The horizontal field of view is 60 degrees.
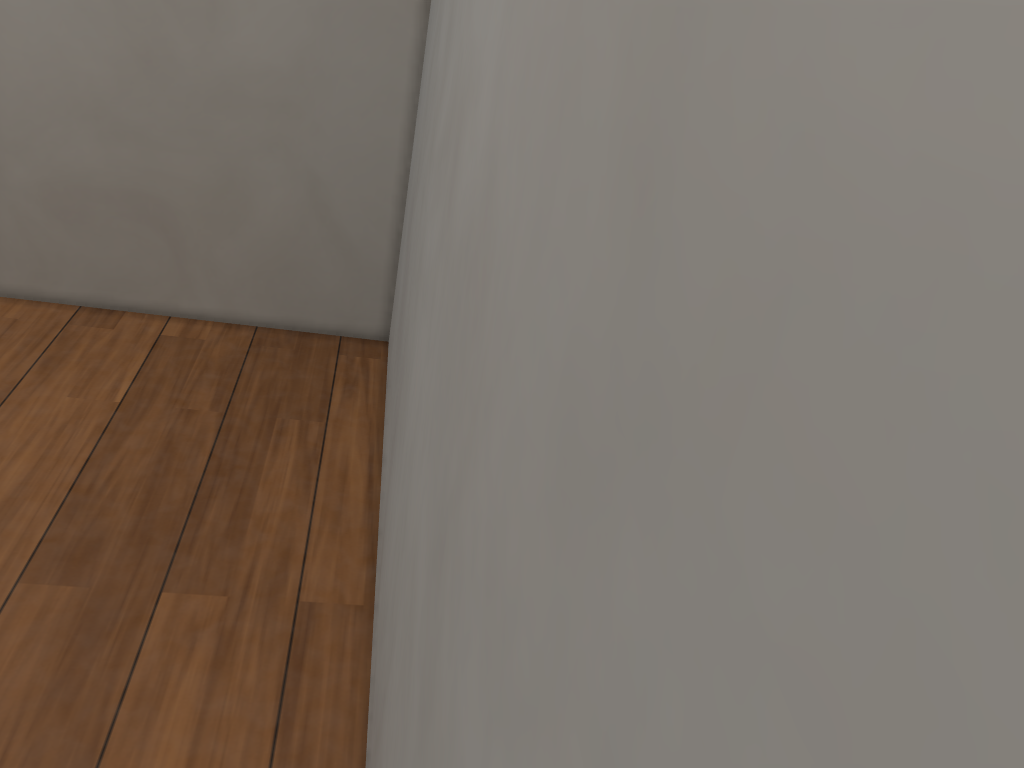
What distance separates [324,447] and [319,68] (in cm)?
96.3

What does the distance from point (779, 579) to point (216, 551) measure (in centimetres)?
168.9

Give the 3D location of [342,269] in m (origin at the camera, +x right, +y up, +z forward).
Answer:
(-0.480, 0.324, 2.492)

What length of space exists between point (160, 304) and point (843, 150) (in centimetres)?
257.8

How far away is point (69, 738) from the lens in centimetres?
129.0

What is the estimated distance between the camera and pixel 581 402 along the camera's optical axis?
288 millimetres

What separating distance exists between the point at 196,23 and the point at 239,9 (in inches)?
4.39

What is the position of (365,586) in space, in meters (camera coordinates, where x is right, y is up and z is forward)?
(-0.280, -0.387, 1.681)

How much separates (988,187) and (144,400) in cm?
221.1

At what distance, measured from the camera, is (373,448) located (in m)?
2.101

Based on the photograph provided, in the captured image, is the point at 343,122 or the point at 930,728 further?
the point at 343,122

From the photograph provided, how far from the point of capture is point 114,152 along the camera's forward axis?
2278 mm

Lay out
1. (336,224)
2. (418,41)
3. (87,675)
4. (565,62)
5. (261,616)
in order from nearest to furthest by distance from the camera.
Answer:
(565,62) < (87,675) < (261,616) < (418,41) < (336,224)

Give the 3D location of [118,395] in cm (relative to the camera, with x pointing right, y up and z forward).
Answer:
(-94.2, -2.8, 210.7)

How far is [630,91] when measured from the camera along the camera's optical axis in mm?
270

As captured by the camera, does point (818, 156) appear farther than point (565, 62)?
No

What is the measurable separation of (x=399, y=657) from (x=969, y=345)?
88.1 centimetres

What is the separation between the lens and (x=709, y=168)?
198 millimetres

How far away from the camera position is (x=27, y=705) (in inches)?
52.21

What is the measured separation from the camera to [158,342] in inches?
93.13

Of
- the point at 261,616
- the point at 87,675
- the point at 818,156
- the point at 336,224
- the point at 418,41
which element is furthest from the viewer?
the point at 336,224

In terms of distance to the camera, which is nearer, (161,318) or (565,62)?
(565,62)

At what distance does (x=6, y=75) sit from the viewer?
7.105 feet
